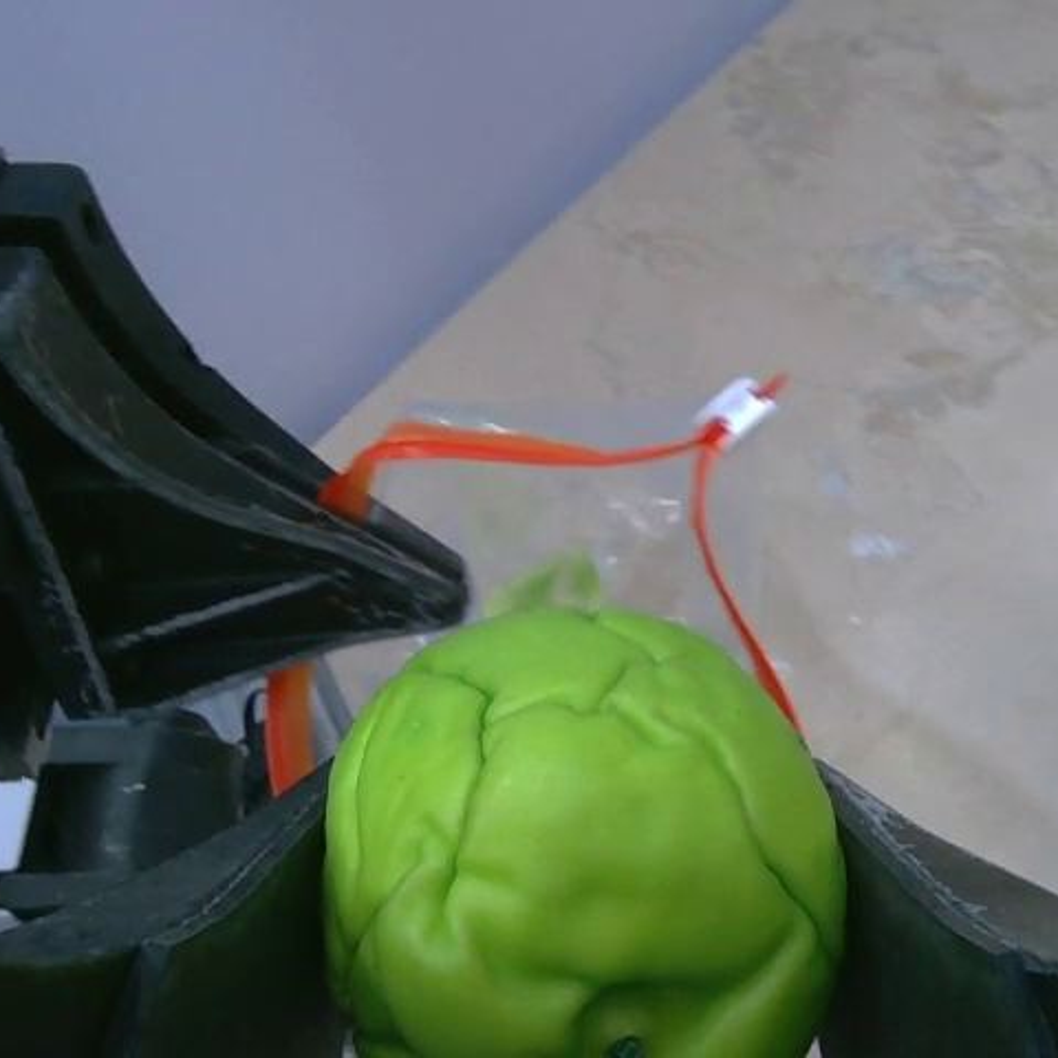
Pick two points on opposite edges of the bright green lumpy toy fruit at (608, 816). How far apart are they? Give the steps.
Physical span ≈ 5.5 cm
Edges: (327, 816), (834, 816)
Span in pixels = 834 - 327 = 507 px
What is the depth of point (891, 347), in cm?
45.1
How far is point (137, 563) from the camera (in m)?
0.189
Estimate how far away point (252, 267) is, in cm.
56.8
